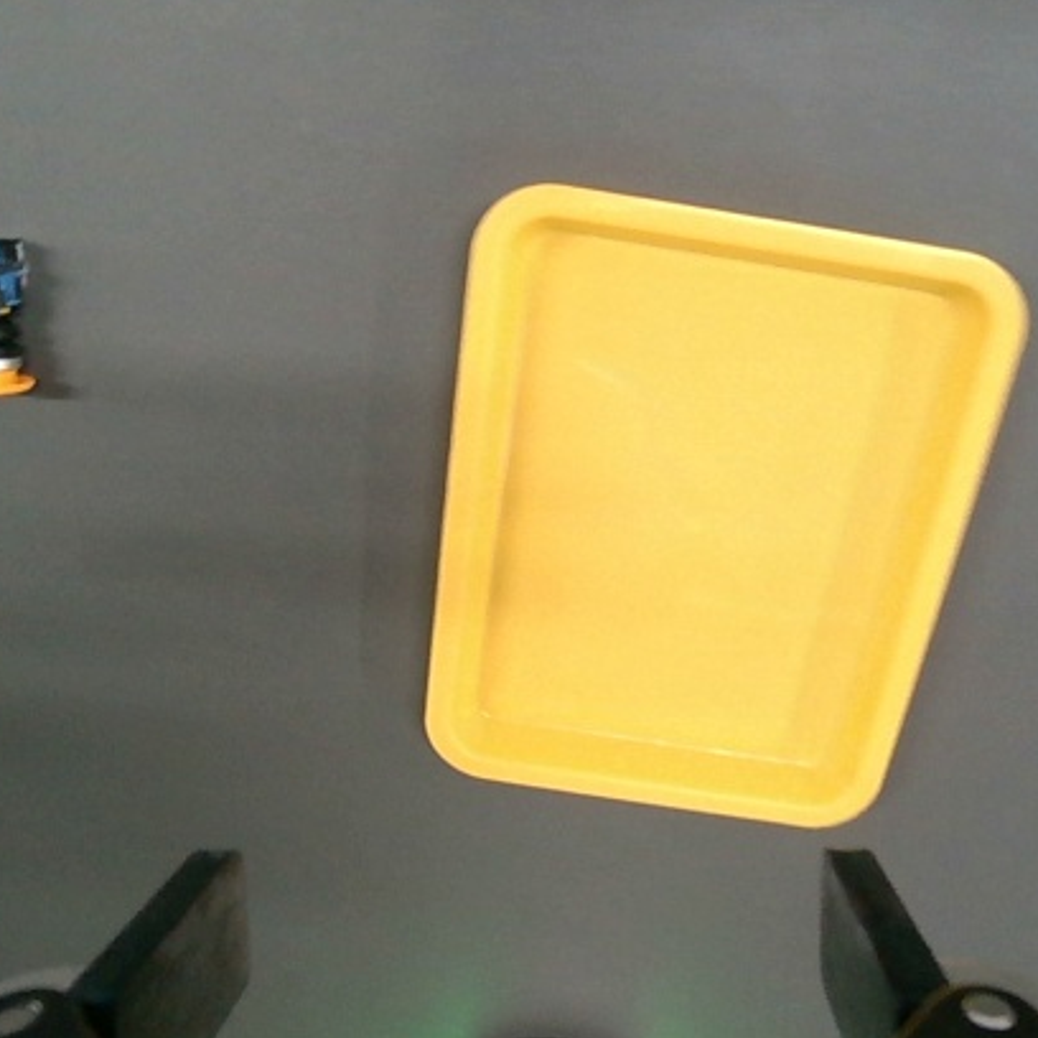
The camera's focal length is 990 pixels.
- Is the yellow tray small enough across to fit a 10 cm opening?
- No.
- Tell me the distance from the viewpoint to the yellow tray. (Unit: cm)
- 51.7 cm.
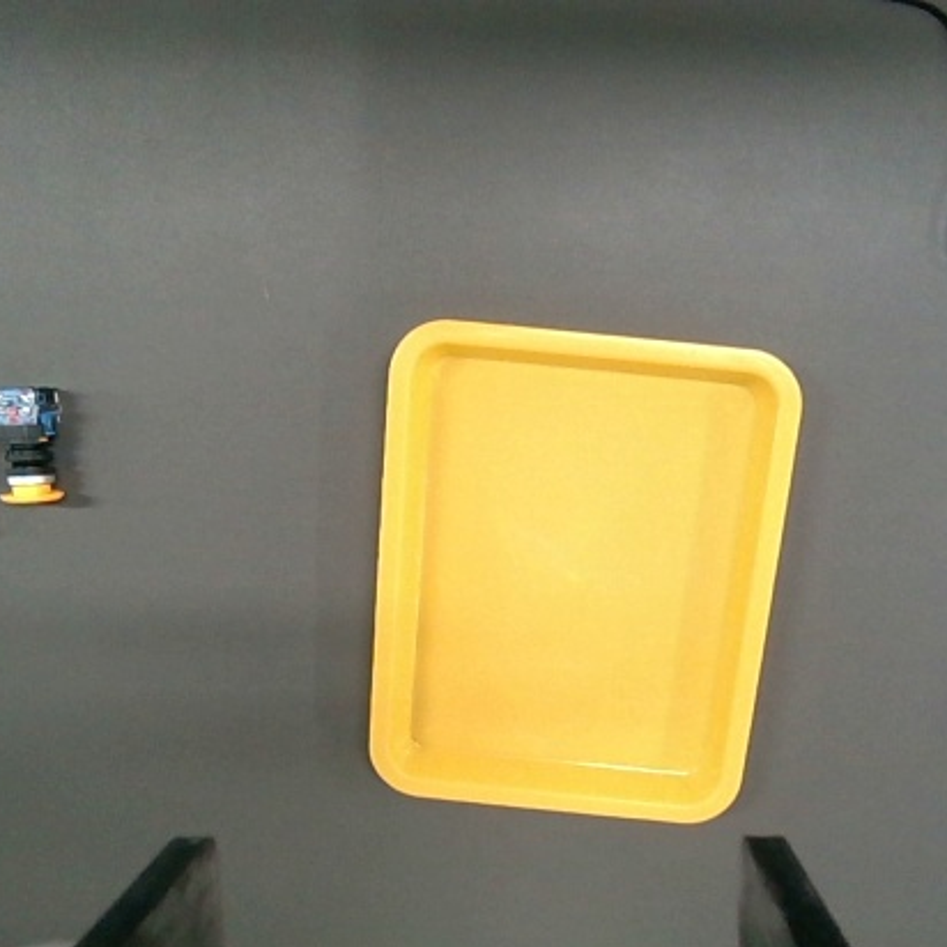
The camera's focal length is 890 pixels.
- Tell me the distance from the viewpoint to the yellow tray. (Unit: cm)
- 61.0 cm.
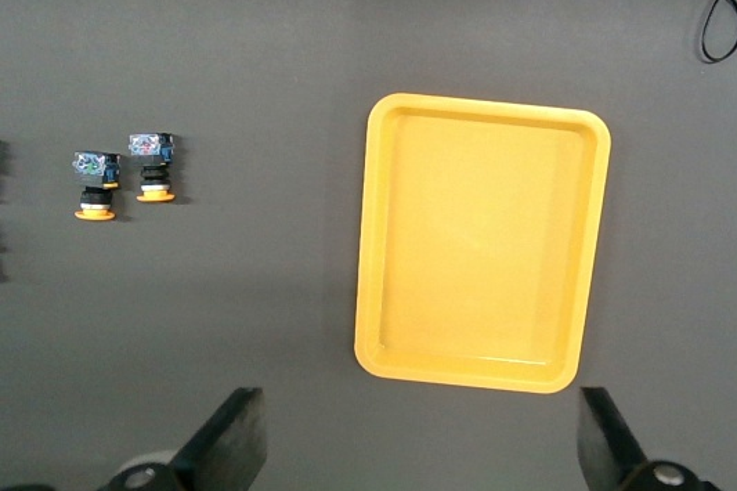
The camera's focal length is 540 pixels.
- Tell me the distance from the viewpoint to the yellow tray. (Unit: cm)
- 62.0 cm.
